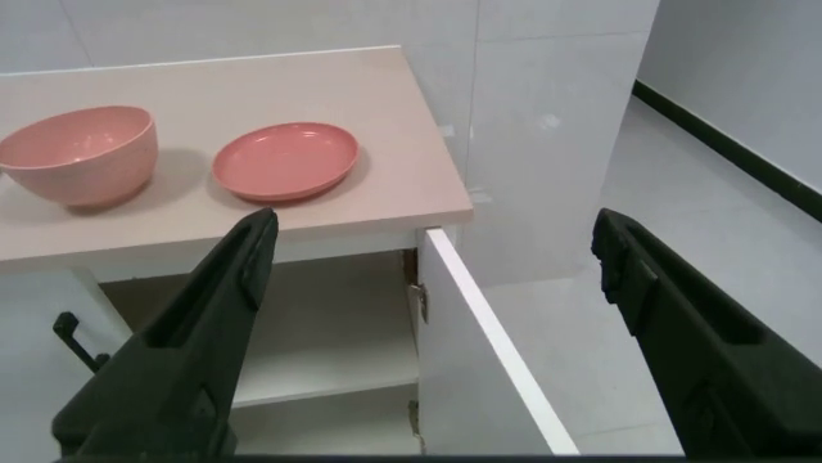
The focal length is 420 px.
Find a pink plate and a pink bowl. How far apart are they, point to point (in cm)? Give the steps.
Pink plate: at (289, 160), depth ≈ 52.3 cm
Pink bowl: at (81, 136), depth ≈ 49.6 cm
Difference in the image plane ≈ 24.3 cm
Depth difference = 52.3 - 49.6 = 2.7 cm
Straight-line distance = sqrt(difference in the image plane^2 + depth difference^2) = sqrt(24.3^2 + 2.7^2) = 24.4 cm
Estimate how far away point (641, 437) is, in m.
0.97
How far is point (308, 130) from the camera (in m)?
0.56
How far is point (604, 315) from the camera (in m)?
1.21
